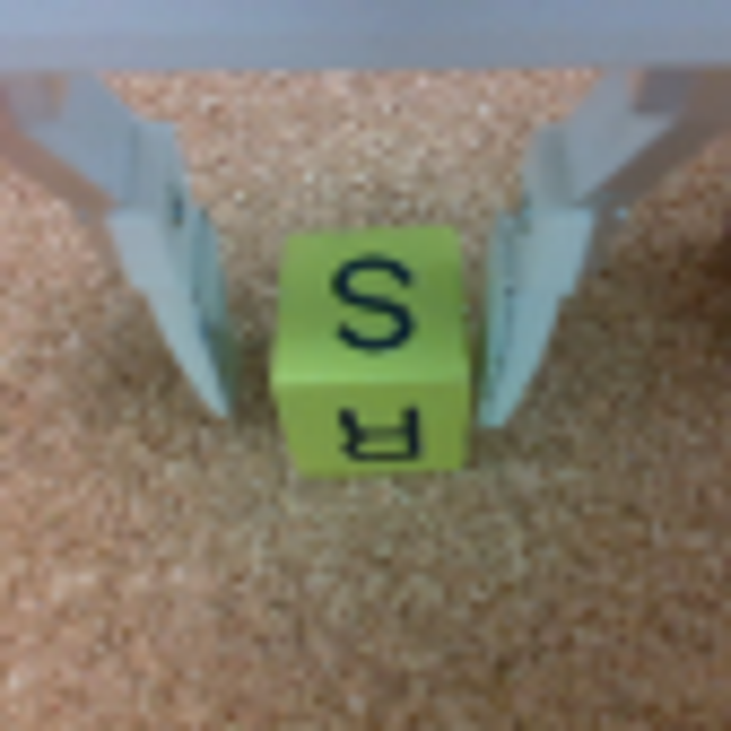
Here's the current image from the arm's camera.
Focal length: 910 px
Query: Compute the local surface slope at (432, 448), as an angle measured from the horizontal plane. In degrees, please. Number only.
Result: 89
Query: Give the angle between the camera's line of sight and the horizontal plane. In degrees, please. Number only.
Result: 56
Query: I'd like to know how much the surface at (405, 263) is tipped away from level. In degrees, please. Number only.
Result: 1
